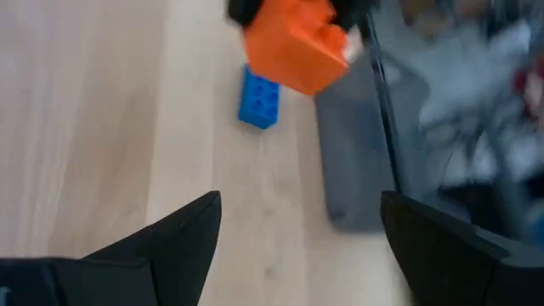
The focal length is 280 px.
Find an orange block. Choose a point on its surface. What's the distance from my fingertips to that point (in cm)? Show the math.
Where the fingertips would meet: pixel (300, 202), depth ~ 10.9 cm
Orange block: pixel (295, 43), depth ~ 8.1 cm
Ahead = object depth - fingertip depth = 8.1 - 10.9 = -2.8 cm
Right of the fingertips ~ -0.4 cm
Down from the fingertips ~ -5.1 cm
Straight-line distance = sqrt(ahead**2 + right**2 + down**2) = sqrt((-2.8)**2 + (-0.4)**2 + (-5.1)**2) = 5.8 cm
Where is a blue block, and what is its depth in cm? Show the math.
Position in the image: (259, 105)
Edges: (242, 95), (277, 99)
Apparent size = sqrt((277 - 242)**2 + (99 - 95)**2) = 35 px
Actual size ~ 3.3 cm
Depth = focal length * actual size / apparent size = 280 * 3.3 / 35 = 26.4 cm
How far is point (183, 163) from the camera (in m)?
0.206
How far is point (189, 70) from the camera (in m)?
0.233
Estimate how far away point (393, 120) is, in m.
0.379
